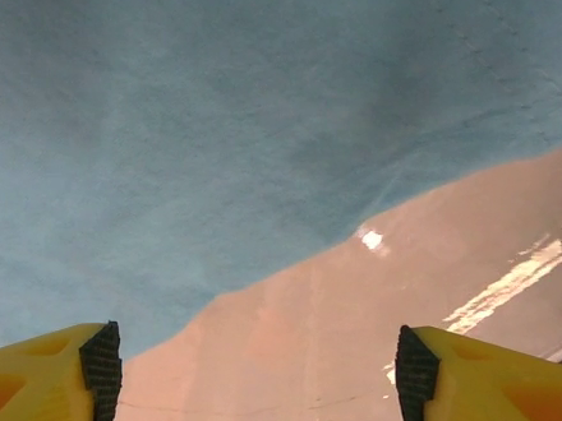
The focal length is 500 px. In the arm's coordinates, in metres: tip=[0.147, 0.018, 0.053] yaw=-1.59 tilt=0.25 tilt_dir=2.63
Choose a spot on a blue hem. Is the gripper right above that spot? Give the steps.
Blue hem: at (267, 268)
Where the gripper would land: (280, 199)
Gap right in the picture ≈ -0.002 m
Gap up in the picture ≈ -0.028 m
Picture right, in the arm's axes = (cos(yaw), sin(yaw)) = (cos(-1.59), sin(-1.59)) = (-0.019, -1.000)
Picture up, in the arm's axes = (-sin(yaw), cos(yaw)) = (1.000, -0.019)
Move = gap right · picture right + gap up · picture up = -0.002 · (-0.019, -1.000) + (-0.028) · (1.000, -0.019) = (-0.028, 0.003) m
Goal = tip + move = (0.147, 0.018) + (-0.028, 0.003) = (0.119, 0.021) m
Distance to move = √((-0.028)² + 0.003²) = 0.028 m
Lined up (within 0.02 m)? 0.028 ≥ 0.02, so no
